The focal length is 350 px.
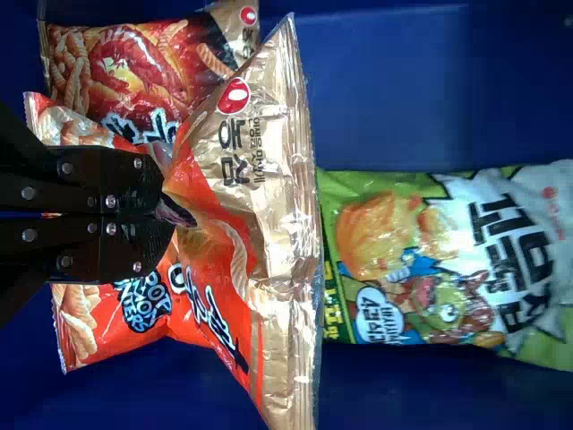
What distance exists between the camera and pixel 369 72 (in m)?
0.21

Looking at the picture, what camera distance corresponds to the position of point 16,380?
191 millimetres

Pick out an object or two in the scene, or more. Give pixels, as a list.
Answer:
- red-and-gold snack bag (224, 236)
- green bag (421, 269)
